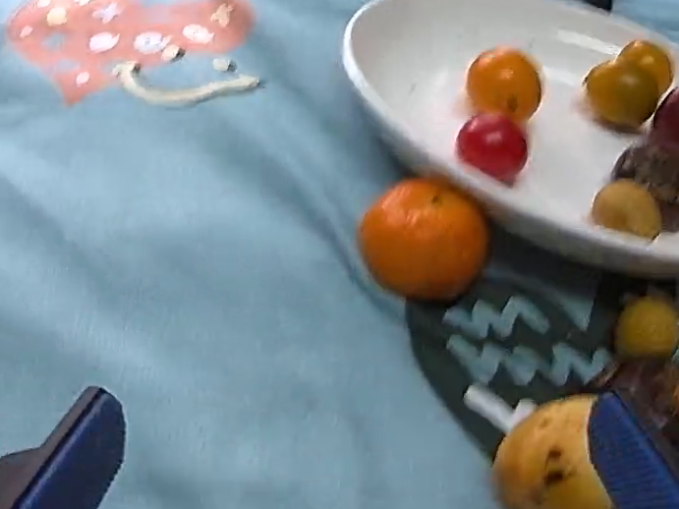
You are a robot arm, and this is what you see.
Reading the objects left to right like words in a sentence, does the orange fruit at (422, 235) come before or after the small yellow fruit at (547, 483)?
before
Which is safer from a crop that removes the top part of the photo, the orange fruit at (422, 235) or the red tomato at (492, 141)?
the orange fruit
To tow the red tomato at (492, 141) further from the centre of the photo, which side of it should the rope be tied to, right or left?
right
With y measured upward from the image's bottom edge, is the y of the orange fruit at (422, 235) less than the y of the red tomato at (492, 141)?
yes
